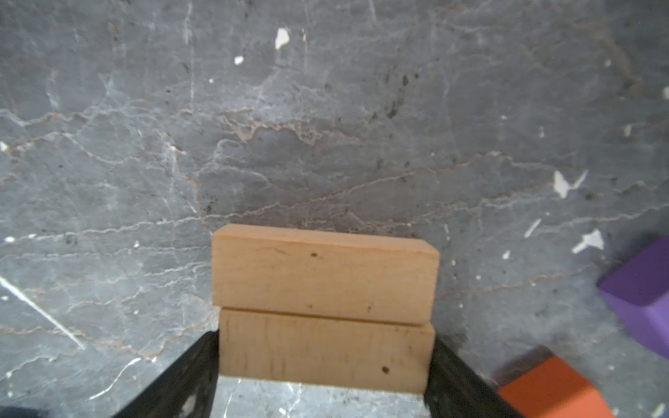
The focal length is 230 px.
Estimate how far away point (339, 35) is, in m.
0.079
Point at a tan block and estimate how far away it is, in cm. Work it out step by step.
Location: (347, 353)
Edges: (219, 344), (430, 358)
Span in pixels = √((430 − 219)² + (358 − 344)²) = 211 px
Real span ≈ 7.3 cm
Distance = focal length × real span ÷ span in pixels = 230 × 7.3 ÷ 211 = 8.0 cm
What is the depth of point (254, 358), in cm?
8.2
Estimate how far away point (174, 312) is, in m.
0.097
